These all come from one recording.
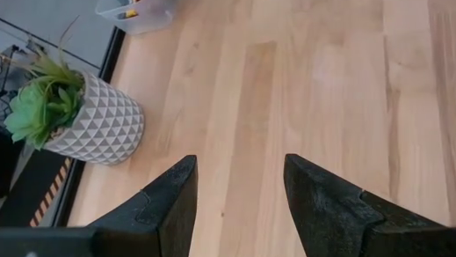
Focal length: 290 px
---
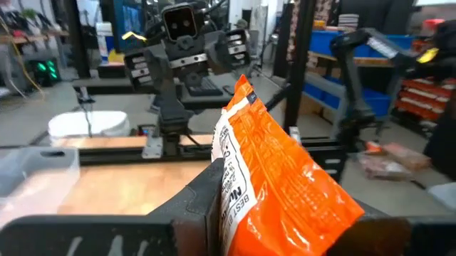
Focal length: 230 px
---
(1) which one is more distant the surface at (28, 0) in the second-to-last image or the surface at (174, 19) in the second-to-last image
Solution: surface at (28, 0) in the second-to-last image
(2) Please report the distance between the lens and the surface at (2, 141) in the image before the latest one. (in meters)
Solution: 2.08
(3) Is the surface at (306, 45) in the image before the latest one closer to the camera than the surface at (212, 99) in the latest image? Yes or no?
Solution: Yes.
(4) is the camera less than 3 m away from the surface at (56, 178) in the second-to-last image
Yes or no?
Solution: Yes.
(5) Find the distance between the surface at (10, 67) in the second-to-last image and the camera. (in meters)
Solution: 2.54
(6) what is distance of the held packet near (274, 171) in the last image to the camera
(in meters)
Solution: 0.07
